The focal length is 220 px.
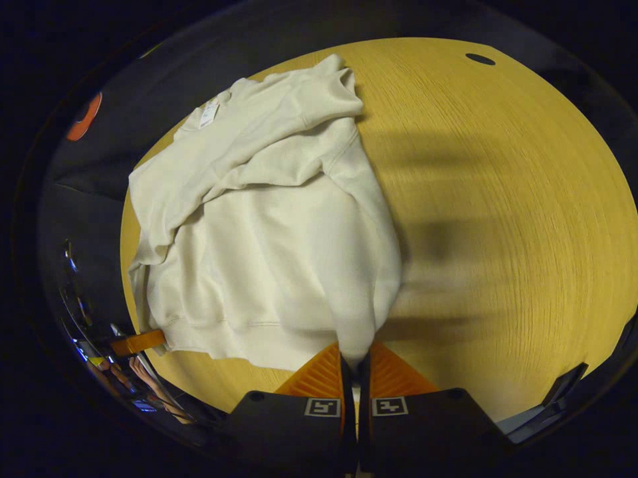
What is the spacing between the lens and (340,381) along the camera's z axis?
0.285 feet

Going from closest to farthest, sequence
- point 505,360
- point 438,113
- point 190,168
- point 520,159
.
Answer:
1. point 505,360
2. point 520,159
3. point 438,113
4. point 190,168

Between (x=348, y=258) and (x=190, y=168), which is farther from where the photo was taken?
(x=190, y=168)

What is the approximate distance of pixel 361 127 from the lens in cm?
19.5

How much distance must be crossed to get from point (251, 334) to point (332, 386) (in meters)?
0.12

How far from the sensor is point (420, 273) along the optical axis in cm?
15.4

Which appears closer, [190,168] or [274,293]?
[274,293]

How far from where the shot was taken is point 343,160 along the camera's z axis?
0.17 meters

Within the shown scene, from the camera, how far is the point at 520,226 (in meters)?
0.12

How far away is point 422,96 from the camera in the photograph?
17.6 cm

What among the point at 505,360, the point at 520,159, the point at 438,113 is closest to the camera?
the point at 505,360

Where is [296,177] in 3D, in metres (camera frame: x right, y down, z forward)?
(-0.021, -0.062, 0.181)

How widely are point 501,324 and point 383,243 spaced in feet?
0.46

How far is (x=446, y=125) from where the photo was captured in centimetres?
16.2

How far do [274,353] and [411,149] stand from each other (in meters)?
0.26

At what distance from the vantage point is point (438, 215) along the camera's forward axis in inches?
6.13

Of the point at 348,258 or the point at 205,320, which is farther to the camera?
the point at 205,320

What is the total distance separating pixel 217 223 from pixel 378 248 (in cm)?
16.0

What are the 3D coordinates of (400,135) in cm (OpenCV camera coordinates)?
(7.7, -12.1, 17.9)

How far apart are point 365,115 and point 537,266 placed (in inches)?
9.91

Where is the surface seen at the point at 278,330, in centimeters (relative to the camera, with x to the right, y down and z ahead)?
(-4.0, 9.3, 17.4)

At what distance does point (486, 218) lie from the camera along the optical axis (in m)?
0.14

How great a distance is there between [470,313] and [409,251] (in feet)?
0.27
